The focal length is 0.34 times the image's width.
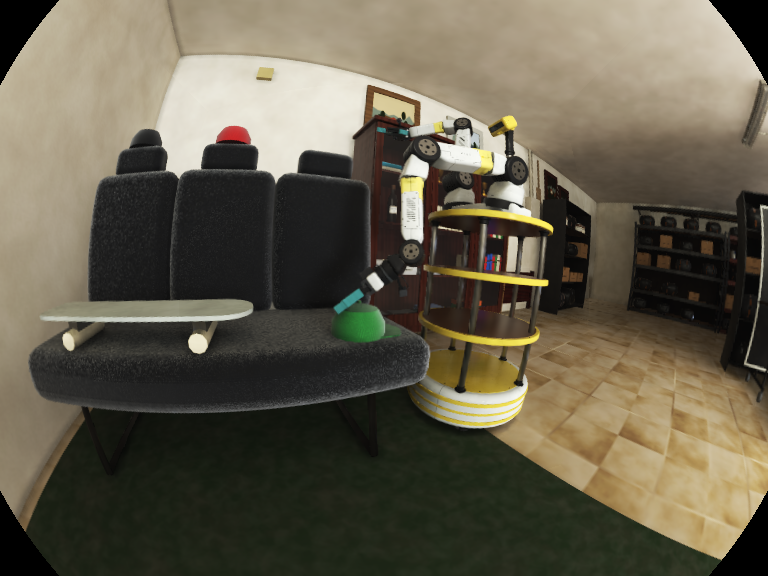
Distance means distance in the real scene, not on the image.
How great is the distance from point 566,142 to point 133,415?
16.192 ft

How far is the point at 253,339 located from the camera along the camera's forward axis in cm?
66.2

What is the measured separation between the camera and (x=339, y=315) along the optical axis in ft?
2.466

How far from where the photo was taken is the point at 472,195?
1118 mm

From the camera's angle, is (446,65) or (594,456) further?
(446,65)

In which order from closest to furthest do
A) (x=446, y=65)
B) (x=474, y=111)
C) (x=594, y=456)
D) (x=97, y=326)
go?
(x=97, y=326), (x=594, y=456), (x=446, y=65), (x=474, y=111)

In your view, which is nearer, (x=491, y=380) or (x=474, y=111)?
(x=491, y=380)

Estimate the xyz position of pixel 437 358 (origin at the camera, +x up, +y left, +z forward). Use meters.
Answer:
(-0.362, -0.275, 1.292)

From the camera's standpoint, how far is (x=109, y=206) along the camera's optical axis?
604mm

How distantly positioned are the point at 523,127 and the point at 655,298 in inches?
189.72

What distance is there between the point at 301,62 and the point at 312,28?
1.614 feet

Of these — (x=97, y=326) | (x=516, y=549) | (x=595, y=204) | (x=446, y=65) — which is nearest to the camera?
(x=516, y=549)

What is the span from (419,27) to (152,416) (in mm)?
2917

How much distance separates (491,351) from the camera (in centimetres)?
194.2

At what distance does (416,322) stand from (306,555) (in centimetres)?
185.7

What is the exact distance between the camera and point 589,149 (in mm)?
2611

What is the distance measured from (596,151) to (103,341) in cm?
499.3

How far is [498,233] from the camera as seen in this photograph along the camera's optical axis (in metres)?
1.255

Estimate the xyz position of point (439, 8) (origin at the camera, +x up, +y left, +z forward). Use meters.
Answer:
(1.943, -0.386, 1.036)

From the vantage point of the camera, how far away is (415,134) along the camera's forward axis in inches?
52.54

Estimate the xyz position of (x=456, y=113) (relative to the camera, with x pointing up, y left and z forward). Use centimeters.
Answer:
(209.5, -87.0, 257.5)

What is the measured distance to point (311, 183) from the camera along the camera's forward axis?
102.7 cm

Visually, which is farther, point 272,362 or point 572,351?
point 572,351
